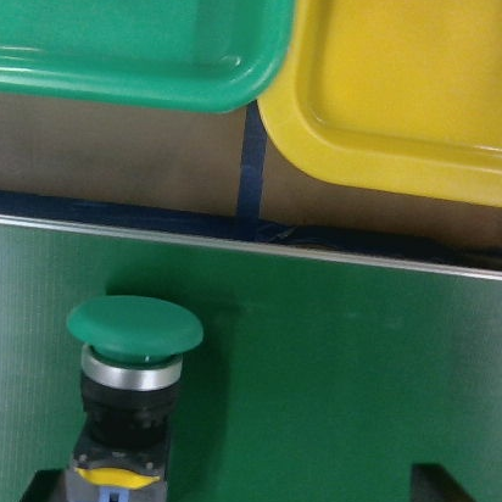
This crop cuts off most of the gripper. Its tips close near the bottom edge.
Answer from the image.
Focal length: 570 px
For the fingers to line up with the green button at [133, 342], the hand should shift 3 cm to the left.
